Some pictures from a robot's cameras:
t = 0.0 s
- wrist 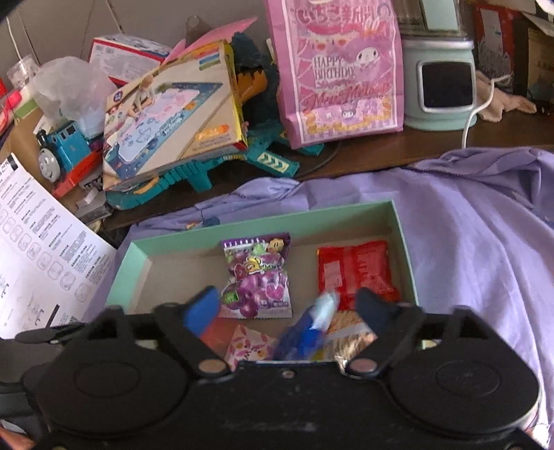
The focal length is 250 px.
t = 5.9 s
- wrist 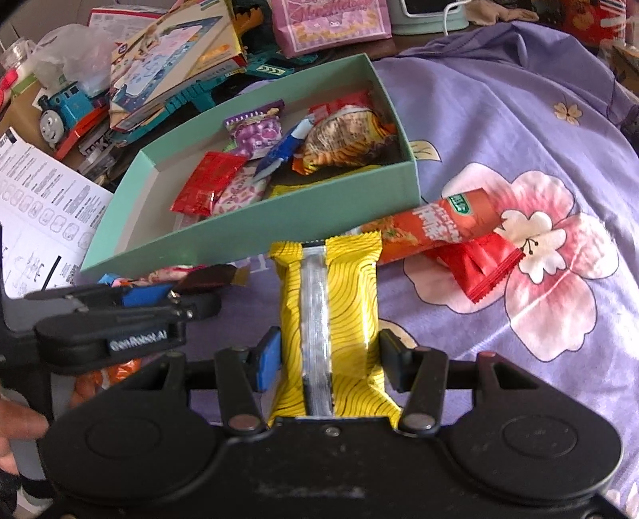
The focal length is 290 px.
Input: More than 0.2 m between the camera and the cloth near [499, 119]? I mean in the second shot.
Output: yes
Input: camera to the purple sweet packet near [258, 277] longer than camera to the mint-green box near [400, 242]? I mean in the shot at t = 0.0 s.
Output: yes
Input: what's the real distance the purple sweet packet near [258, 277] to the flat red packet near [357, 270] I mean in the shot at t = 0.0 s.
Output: approx 0.105 m
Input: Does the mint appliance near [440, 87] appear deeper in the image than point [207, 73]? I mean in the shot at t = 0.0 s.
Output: no
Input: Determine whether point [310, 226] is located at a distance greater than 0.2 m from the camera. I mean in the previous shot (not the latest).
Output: yes
